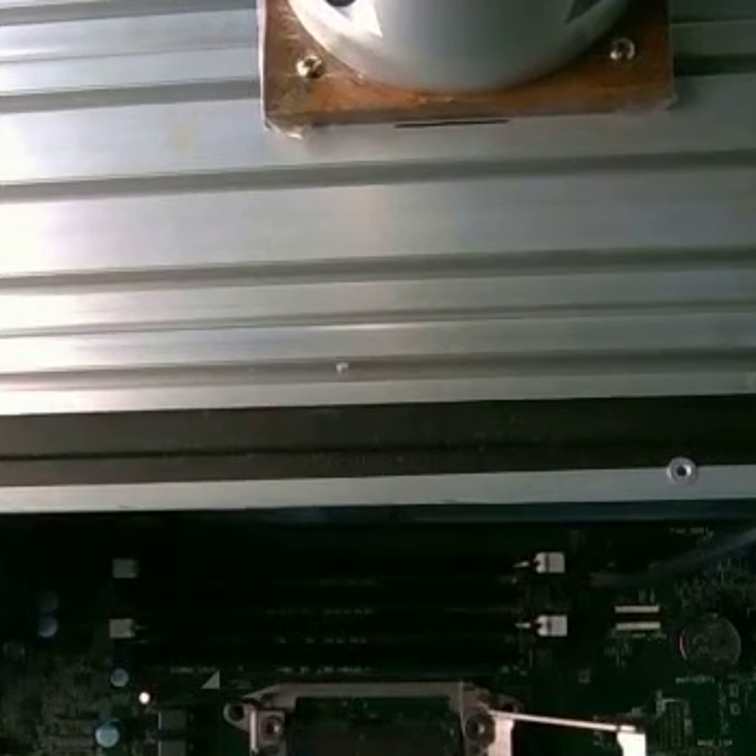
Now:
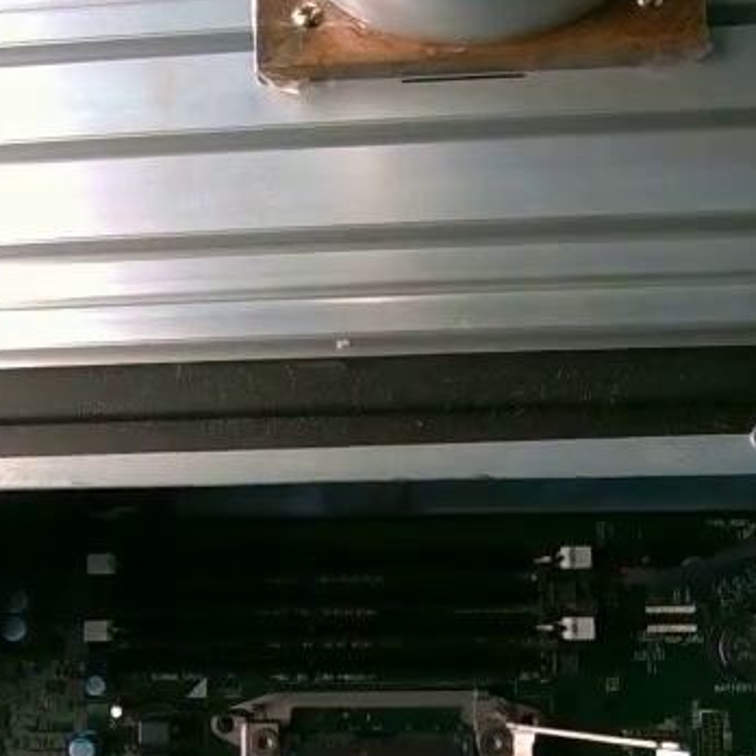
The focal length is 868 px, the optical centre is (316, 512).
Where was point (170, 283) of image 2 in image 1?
[187, 311]
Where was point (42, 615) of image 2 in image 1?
[71, 615]
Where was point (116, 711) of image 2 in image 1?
[141, 699]
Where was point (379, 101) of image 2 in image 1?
[375, 144]
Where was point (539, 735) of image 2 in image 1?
[517, 721]
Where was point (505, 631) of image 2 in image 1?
[487, 628]
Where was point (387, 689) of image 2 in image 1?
[382, 680]
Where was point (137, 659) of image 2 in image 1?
[157, 653]
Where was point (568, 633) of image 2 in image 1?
[543, 630]
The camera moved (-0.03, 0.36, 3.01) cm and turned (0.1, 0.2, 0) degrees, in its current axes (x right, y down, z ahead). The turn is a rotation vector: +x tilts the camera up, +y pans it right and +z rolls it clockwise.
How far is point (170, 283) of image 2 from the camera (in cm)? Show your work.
Same point in image 1: (187, 311)
Lens distortion: small
Without the rotation = (187, 311) rotated by (-0.1, -0.2, 0) degrees = (184, 312)
Shift in y = 312 − 283 = 29 px
Pixels from centre = 312 − 512 = -200 px
Depth = (focal length × move down − pixels from centre × move ahead) ÷ shift = (868 × 0.36 − (-200) × 3.01) ÷ 29 = (312.48 − (-602)) ÷ 29 = 914.48 ÷ 29 = 31.5 cm
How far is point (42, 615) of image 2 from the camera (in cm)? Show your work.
Same point in image 1: (71, 615)
Lens distortion: small
Without the rotation = (71, 615) rotated by (-0.1, -0.2, 0) degrees = (68, 617)
Shift in x = 68 − 42 = 26 px
Pixels from centre = 68 − 316 = -248 px
Depth = (focal length × move right − pixels from centre × move ahead) ÷ shift = (868 × (-0.03) − (-248) × 3.01) ÷ 26 = (-26.04 − (-746.48)) ÷ 26 = 720.44 ÷ 26 = 27.7 cm
